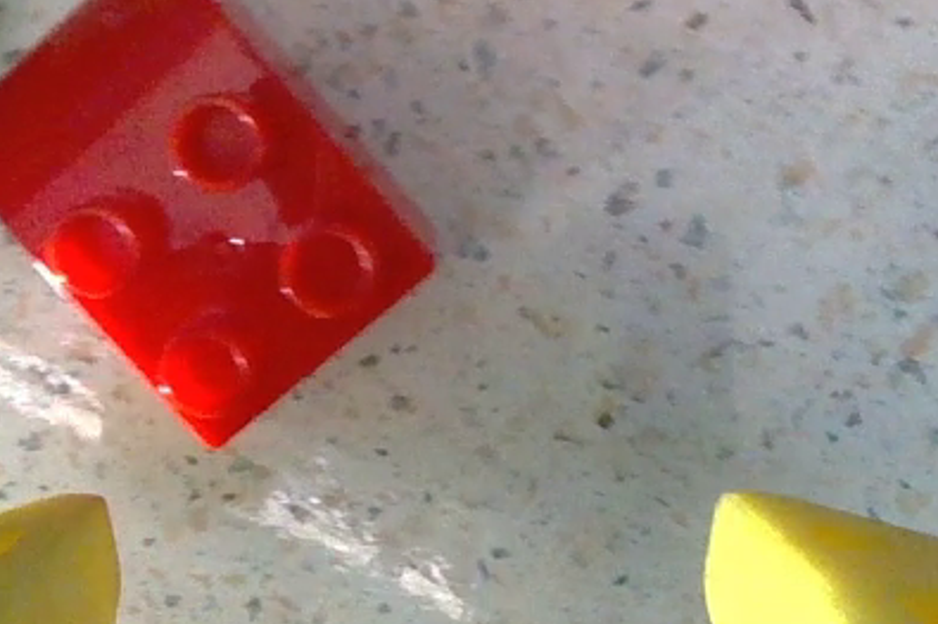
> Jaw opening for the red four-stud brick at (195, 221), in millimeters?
31 millimeters
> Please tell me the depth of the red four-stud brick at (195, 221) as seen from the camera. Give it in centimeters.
9.1 centimeters
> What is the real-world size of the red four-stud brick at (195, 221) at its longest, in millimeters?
45 millimeters
